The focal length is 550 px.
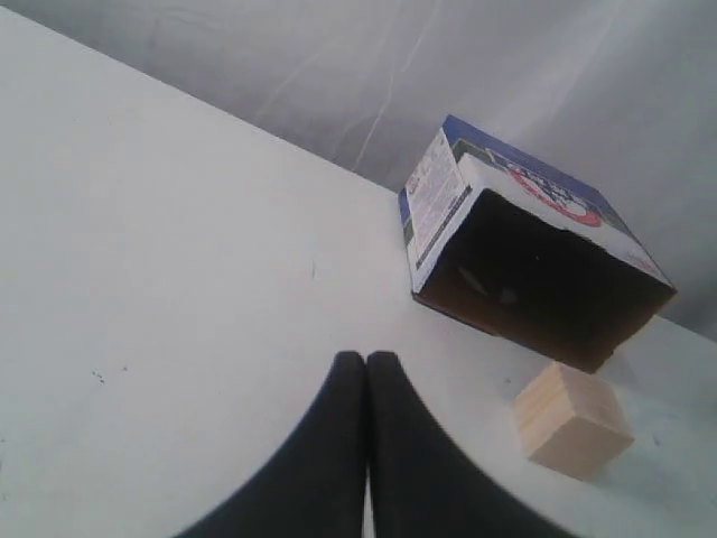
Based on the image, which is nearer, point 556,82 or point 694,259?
point 556,82

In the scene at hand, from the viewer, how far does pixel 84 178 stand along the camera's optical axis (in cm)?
45.2

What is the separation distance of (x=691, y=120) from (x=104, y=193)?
2.452ft

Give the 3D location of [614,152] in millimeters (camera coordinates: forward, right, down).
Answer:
(792, 367, -129)

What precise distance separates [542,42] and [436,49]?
5.38 inches

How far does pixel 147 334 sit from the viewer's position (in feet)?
1.17

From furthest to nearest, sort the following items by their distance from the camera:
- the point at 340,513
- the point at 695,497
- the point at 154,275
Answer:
1. the point at 695,497
2. the point at 154,275
3. the point at 340,513

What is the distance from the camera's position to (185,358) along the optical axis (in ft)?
1.16

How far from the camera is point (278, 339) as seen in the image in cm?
41.1

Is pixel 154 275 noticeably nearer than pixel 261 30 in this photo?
Yes

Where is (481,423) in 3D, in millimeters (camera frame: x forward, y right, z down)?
(452, 101, 146)

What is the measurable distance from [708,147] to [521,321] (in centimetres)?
41.2

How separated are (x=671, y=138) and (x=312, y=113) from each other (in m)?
0.50

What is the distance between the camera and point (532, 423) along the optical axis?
460 millimetres

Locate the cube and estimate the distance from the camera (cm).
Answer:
(571,420), 42.2 cm

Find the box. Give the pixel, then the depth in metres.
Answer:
(527, 270), 0.565 metres

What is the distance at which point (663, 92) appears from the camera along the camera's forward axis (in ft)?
2.45

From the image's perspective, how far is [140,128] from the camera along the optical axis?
1.856 feet

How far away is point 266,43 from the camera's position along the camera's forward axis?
0.73m
